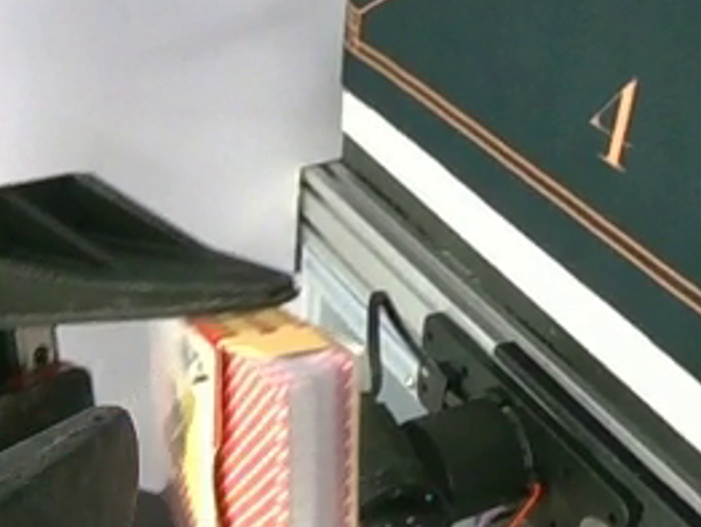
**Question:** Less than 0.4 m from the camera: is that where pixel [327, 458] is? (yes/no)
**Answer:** yes

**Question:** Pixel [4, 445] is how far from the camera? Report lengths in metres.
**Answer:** 0.285 m

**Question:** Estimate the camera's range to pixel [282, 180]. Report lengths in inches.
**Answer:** 31.4 in

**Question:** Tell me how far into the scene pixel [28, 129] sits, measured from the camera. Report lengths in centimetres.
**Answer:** 69.3 cm

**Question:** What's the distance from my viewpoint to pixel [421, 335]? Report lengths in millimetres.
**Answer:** 684 mm

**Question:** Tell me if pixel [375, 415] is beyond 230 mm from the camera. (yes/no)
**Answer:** yes

